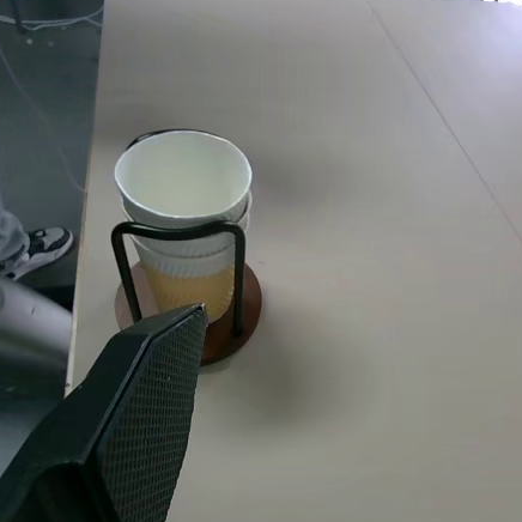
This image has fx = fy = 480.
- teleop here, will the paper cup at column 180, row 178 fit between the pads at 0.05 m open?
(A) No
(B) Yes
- (A)
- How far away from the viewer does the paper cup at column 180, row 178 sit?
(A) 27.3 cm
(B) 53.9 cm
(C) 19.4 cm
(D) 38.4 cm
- (A)
